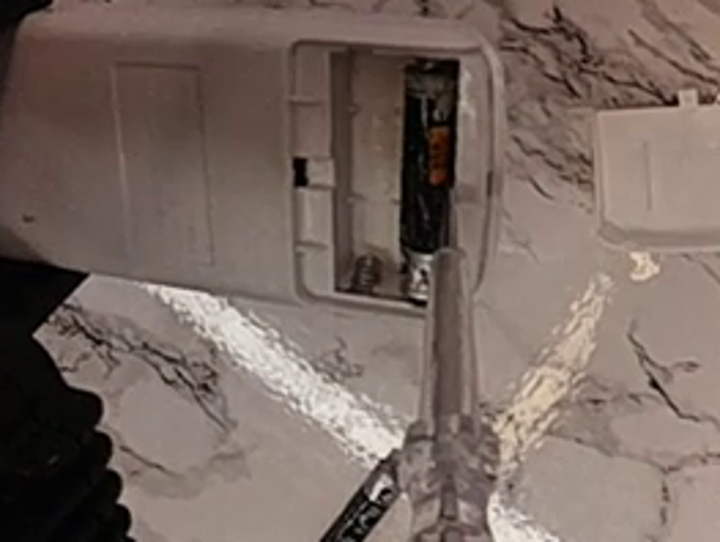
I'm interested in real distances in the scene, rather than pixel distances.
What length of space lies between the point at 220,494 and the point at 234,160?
0.14m

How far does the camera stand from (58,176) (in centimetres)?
17.8

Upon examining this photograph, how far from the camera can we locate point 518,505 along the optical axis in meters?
0.25

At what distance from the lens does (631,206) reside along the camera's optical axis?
0.23 m

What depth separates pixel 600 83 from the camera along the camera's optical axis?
0.23 m

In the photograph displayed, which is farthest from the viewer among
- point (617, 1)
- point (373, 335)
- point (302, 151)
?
point (373, 335)

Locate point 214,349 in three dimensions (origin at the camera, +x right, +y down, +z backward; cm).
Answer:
(-4.2, 2.3, -27.3)

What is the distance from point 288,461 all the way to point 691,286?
0.402ft

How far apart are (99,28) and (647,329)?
0.15m

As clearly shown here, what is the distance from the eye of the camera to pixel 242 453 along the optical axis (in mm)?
273

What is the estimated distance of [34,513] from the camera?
0.269ft

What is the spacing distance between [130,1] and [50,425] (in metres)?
0.21

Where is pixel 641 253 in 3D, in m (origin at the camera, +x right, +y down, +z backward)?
(0.070, -0.004, -0.228)

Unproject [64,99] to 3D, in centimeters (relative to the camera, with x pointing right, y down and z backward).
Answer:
(-5.6, -3.2, -17.1)

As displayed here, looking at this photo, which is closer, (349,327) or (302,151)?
(302,151)

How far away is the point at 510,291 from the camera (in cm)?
24.1

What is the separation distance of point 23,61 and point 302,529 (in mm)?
159

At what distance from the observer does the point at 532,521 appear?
245 millimetres

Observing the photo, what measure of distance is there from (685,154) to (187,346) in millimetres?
151

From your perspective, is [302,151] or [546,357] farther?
[546,357]

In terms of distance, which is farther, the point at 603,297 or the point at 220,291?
the point at 603,297

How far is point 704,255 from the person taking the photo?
0.22m

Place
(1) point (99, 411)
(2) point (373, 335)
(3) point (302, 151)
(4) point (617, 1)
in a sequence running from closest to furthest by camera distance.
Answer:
1. (1) point (99, 411)
2. (3) point (302, 151)
3. (4) point (617, 1)
4. (2) point (373, 335)
